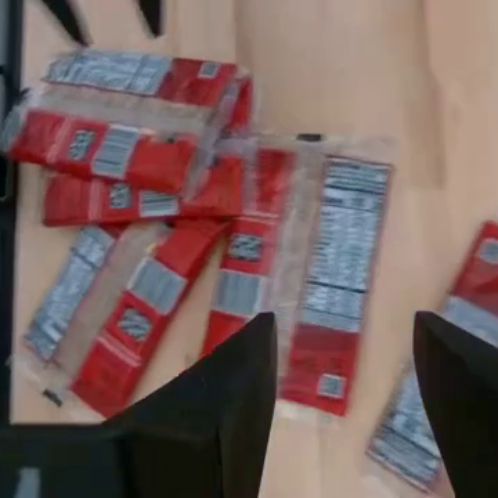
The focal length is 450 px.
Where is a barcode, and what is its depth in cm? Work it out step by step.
Pixel: (109, 165)
Edge pixels: (105, 176), (124, 126)
Apparent size = sqrt((124 - 105)^2 + (176 - 126)^2) = 53 px
Physical size: about 3.8 cm
Depth = focal length * physical size / apparent size = 450 * 3.8 / 53 = 32.3 cm
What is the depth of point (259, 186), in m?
0.30
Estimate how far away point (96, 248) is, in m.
0.32
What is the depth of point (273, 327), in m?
0.10
